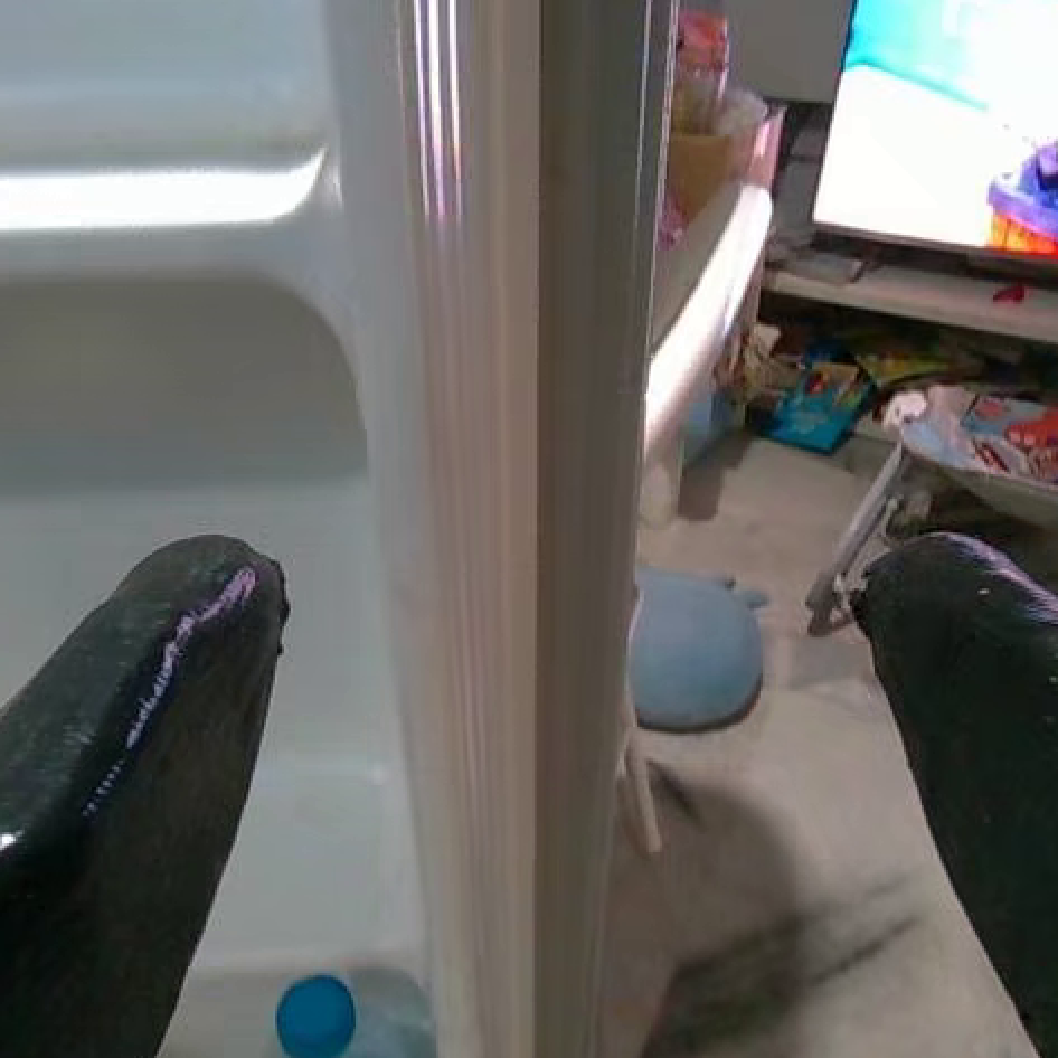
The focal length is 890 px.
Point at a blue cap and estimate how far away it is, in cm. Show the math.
Pixel: (314, 1012)
Opposite edges: (276, 1018), (354, 1018)
Size in the image = 354 - 276 = 78 px
Real size ~ 3.1 cm
Depth = focal length * real size / size in the image = 890 * 3.1 / 78 = 35.4 cm
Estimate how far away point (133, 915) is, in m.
0.066
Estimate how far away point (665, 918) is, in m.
0.972
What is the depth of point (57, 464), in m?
0.228
